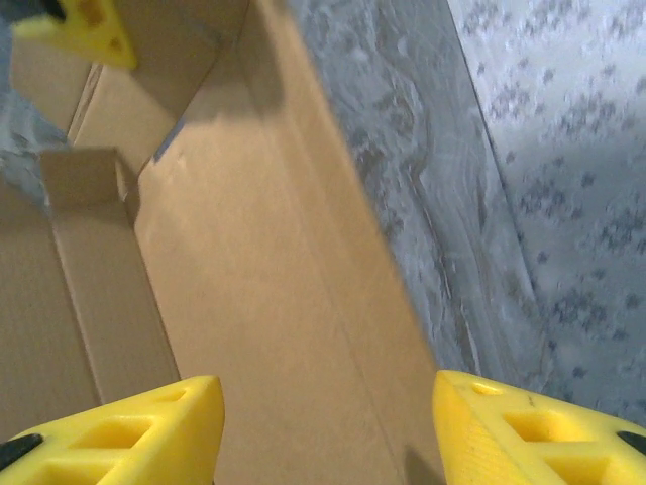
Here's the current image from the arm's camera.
Prompt: What depth would a depth sensor at the camera report for the point at 118,273, in mm?
Response: It's 223 millimeters away.

Prompt: Could you estimate how far the point at 188,116 is from the camera, in mm?
Response: 177 millimeters from the camera.

Prompt: How far off is the point at 575,126 from whoever took this picture, in mm?
Response: Close to 377 millimeters.

Prompt: Checking: how far is the point at 501,317 from my camera right now, in mm?
Response: Close to 371 millimeters.

Prompt: what depth is the point at 511,52 at
(in mm)
Response: Somewhere near 432 millimeters.

Prompt: Check whether the distance from the camera to the point at 339,115 exceeds 170 millimeters.
Response: yes

